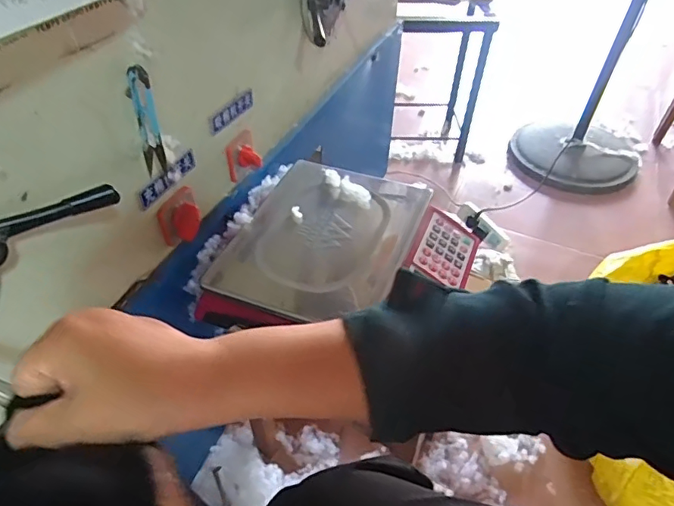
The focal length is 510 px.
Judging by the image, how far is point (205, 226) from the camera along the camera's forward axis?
2.370ft

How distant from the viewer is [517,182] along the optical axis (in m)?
1.657

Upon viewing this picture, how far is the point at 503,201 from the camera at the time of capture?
63.92 inches

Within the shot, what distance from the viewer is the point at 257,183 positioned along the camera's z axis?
806mm

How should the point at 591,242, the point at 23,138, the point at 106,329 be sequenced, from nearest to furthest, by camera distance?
the point at 106,329
the point at 23,138
the point at 591,242

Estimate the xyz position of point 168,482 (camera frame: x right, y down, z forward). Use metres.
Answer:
(-0.084, 0.114, 0.254)

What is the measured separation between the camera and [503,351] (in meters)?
0.288

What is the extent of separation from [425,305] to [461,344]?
0.031m

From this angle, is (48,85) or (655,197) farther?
(655,197)

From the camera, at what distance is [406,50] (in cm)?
207.4

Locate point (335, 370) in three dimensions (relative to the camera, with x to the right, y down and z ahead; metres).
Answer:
(-0.001, 0.065, 0.284)

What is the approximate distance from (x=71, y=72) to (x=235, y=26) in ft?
1.050

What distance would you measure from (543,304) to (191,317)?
1.699ft

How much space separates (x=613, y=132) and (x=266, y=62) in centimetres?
161.1

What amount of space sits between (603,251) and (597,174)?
10.16 inches

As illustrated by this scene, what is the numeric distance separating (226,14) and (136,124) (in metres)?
0.243

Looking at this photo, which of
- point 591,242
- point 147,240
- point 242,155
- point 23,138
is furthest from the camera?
point 591,242

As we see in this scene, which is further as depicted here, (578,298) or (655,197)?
(655,197)

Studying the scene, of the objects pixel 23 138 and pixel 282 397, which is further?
pixel 23 138

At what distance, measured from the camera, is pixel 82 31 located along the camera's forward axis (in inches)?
17.55

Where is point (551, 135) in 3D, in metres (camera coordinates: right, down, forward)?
(0.742, -0.405, 1.765)

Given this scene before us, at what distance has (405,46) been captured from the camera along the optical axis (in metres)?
2.074

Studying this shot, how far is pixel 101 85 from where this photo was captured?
48.4 centimetres
